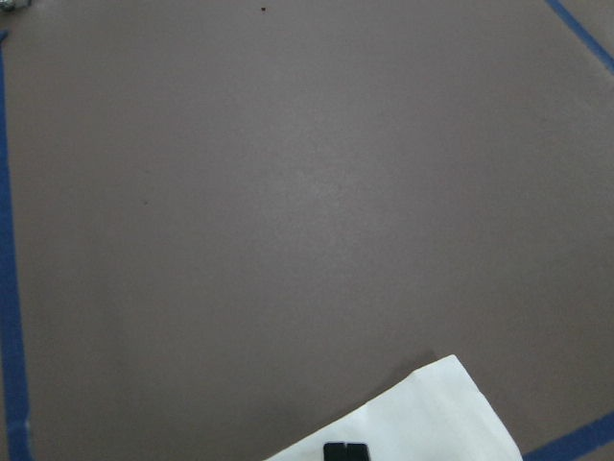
further back: the point at (401, 405) or the point at (255, 107): the point at (255, 107)
further back: the point at (490, 215) or the point at (161, 413): the point at (490, 215)
further back: the point at (11, 77) or the point at (6, 305): the point at (11, 77)
Euclidean the point at (255, 320)–the point at (490, 215): 14 centimetres
the point at (255, 320) depth: 22 centimetres
